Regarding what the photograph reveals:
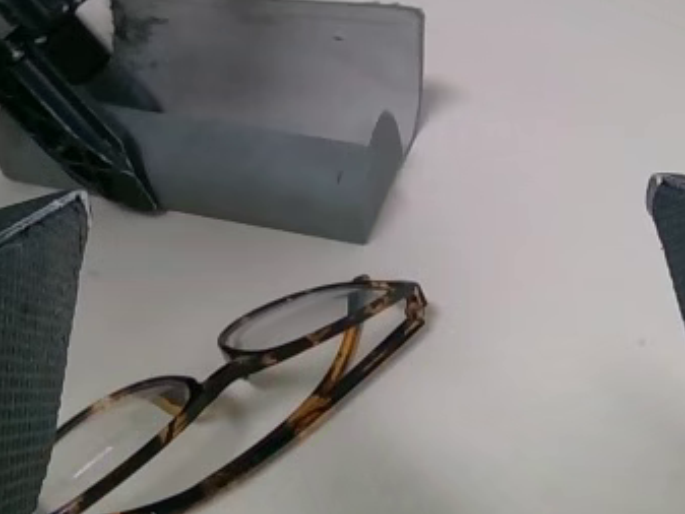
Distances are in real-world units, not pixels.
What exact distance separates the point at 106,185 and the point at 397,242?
0.111 metres

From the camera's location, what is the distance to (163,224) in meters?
0.293

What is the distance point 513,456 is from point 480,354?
0.036m

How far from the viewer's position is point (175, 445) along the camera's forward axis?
0.216m

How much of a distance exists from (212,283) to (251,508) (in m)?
0.086

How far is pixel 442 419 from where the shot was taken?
8.68 inches

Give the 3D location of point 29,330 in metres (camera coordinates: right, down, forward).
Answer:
(-0.031, 0.007, 0.080)

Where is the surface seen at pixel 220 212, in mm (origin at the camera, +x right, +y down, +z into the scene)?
(-45, -17, 294)

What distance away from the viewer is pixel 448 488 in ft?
0.666

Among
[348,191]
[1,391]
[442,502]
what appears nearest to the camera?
[1,391]

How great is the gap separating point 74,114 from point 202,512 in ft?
0.506

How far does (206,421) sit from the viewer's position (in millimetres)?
222

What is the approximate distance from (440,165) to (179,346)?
131 millimetres

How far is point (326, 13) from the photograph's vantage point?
345 millimetres

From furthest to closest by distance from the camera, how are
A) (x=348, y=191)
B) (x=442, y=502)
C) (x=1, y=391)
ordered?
(x=348, y=191) > (x=442, y=502) > (x=1, y=391)

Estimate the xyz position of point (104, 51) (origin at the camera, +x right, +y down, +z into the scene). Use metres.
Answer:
(-0.104, -0.090, 0.338)

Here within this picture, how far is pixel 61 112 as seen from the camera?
281 mm

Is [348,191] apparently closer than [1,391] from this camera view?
No

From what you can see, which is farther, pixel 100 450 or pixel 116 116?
pixel 116 116

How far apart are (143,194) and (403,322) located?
0.367 ft

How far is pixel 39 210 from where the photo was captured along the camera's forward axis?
0.086 m

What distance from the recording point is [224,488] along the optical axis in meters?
0.206
